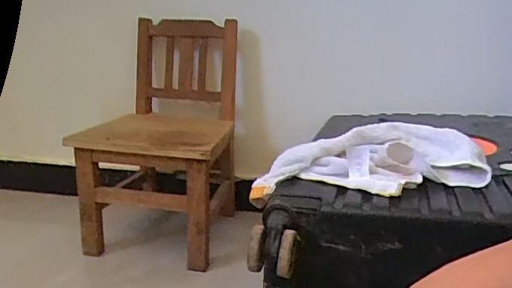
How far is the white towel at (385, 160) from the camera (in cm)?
59.8
